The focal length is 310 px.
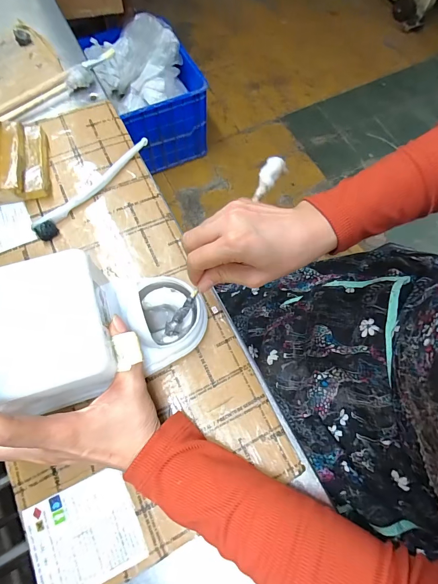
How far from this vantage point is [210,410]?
29.6 cm

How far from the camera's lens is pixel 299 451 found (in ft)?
0.959

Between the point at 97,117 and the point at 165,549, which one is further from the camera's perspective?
the point at 97,117

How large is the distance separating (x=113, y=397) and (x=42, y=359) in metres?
0.056

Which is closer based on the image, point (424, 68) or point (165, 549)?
point (165, 549)

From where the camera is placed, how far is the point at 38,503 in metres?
0.267

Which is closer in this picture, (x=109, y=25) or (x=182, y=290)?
(x=182, y=290)

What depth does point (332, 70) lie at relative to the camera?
66.60 inches

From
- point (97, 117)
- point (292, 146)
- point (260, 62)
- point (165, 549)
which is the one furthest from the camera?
point (260, 62)

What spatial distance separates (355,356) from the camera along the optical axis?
309mm

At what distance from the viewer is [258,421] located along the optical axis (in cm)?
29.6

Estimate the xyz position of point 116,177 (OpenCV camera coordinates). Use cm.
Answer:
(-12.4, -13.8, 37.9)

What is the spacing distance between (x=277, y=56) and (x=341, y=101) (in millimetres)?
416

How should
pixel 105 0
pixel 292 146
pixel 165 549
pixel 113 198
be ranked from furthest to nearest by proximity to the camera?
pixel 292 146, pixel 105 0, pixel 113 198, pixel 165 549

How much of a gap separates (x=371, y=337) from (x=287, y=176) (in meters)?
1.190

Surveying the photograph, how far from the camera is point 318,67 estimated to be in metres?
1.680

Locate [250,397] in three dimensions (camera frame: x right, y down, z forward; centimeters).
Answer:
(3.1, 10.2, 30.2)

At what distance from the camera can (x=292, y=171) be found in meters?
1.377

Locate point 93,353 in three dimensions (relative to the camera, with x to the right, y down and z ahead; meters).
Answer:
(-0.086, 0.042, 0.215)

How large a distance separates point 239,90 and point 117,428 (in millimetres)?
1747

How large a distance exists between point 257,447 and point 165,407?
92 mm

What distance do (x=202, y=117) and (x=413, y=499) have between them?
1.290 metres

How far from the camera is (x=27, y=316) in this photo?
8.57 inches
